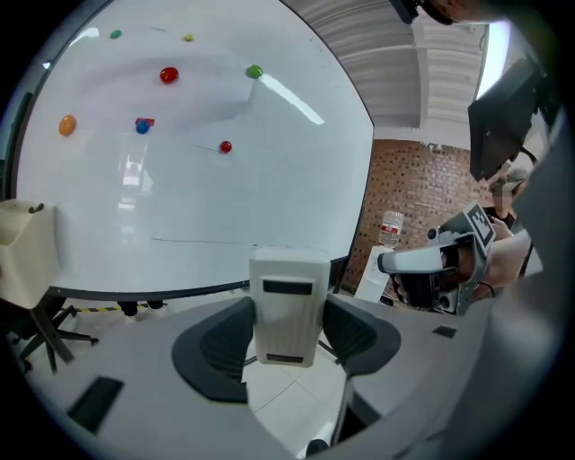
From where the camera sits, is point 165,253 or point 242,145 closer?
point 165,253

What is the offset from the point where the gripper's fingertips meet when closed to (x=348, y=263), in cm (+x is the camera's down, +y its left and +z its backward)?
(20.6, -44.0, -81.7)

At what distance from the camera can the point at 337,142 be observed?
49.1 cm

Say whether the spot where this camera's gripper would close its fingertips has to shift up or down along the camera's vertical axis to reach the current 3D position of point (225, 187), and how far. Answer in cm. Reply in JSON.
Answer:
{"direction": "up", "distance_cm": 13.9}

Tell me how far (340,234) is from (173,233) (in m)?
0.718

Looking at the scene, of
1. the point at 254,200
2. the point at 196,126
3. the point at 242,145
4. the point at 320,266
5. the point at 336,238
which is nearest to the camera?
the point at 320,266

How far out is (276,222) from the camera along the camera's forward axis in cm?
38.2

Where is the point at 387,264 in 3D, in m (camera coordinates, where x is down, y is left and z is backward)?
(0.042, -0.118, -0.135)

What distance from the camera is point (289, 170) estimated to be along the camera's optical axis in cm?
36.6

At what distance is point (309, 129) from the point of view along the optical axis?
14.67 inches

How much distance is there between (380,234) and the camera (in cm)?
168.7

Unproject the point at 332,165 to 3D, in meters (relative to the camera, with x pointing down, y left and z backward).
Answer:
(-0.256, -0.187, -0.507)

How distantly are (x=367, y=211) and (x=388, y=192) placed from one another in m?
0.470

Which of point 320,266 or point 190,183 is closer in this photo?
point 320,266

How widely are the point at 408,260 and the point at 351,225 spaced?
2.405 feet

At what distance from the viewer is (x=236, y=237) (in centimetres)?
30.9

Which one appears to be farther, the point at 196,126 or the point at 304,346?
the point at 196,126

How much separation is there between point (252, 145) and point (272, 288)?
0.999 ft

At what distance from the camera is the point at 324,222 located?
0.567 m

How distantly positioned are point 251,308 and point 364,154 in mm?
959

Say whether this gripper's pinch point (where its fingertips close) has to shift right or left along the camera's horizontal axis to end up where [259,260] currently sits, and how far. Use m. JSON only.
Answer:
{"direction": "left", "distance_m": 0.025}

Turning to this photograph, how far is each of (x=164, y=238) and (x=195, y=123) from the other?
22.0 cm

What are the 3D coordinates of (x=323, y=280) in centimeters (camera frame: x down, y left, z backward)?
(3.2, -2.2, -7.8)

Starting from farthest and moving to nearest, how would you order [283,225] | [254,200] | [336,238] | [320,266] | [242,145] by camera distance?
[336,238], [283,225], [254,200], [242,145], [320,266]

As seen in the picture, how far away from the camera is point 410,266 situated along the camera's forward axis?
12.0cm

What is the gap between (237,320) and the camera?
6.4cm

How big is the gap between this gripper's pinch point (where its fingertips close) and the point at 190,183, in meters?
0.252
